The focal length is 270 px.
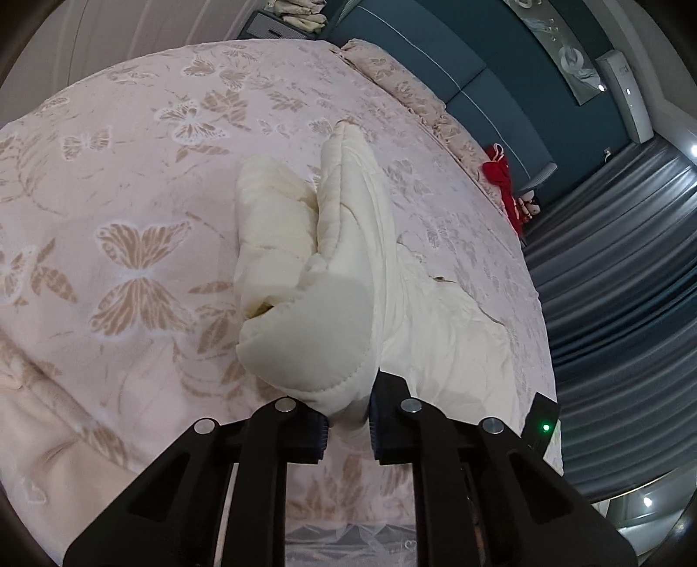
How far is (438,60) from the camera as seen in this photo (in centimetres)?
119.3

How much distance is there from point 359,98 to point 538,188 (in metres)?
1.939

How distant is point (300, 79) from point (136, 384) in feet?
2.474

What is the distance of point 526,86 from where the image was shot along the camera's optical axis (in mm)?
1187

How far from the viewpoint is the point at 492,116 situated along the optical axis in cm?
138.6

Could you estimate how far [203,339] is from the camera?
0.640ft

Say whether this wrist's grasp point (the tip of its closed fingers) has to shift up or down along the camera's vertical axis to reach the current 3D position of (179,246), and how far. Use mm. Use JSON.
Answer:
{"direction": "up", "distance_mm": 70}

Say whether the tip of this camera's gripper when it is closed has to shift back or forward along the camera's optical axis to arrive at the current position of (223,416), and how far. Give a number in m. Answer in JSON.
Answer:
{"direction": "forward", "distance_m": 0.047}

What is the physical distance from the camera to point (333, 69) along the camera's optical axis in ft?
2.661

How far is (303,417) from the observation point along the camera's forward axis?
0.078m

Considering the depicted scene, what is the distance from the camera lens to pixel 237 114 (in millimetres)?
345

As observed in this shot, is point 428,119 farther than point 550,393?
Yes

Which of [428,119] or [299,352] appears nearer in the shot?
[299,352]

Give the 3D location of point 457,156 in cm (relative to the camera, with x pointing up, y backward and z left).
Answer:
(72.0, -131.2, -61.6)

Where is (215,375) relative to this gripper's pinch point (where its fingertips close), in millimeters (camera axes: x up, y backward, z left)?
(-39, -59, 106)

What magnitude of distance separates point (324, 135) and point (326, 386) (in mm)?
520

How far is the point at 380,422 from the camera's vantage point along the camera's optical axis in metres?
0.074

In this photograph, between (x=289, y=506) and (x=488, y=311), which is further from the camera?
(x=488, y=311)

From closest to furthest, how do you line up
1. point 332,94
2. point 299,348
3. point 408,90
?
point 299,348 → point 332,94 → point 408,90

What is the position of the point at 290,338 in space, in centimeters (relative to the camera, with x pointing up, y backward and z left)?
(-1.7, -8.2, 1.8)

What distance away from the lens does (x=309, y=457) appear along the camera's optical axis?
6.7 centimetres

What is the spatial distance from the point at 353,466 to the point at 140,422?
0.660 feet

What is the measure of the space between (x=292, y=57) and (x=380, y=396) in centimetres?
95.9

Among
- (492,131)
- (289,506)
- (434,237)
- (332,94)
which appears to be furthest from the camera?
(492,131)

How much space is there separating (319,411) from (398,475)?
0.254 metres

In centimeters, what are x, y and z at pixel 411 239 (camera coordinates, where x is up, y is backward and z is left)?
(8.5, -49.9, -12.0)

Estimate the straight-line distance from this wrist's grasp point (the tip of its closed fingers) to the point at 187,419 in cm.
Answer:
14.1
